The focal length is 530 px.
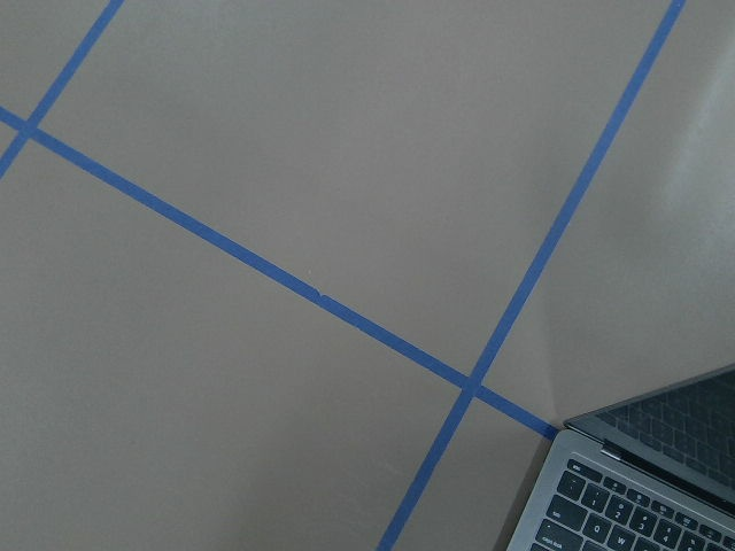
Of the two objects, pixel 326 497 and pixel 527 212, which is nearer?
pixel 326 497

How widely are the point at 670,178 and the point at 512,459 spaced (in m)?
0.254

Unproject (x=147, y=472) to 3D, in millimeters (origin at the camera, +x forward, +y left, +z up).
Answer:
(392, 162, -144)

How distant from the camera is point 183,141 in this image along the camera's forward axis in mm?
424

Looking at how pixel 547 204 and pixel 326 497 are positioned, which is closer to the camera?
pixel 326 497

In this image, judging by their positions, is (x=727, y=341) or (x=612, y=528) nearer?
(x=612, y=528)

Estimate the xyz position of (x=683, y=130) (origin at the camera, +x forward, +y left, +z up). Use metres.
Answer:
(0.428, -0.255, 0.119)

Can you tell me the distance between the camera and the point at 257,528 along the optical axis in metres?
0.388

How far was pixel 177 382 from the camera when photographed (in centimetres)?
40.1

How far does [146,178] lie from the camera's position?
420 mm

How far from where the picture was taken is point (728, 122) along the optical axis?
0.429 m

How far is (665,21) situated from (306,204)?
33.5 cm

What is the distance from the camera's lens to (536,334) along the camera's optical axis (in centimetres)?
40.7

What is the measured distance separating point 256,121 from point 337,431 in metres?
0.250

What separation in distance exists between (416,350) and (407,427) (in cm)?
5.7

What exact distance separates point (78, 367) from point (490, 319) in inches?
12.38

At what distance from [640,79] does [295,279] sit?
323 millimetres

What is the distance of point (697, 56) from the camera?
1.432 ft

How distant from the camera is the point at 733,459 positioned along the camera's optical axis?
13.29 inches

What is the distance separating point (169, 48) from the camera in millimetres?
433

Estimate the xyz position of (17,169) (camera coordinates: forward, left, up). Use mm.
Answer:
(420, 276, 86)
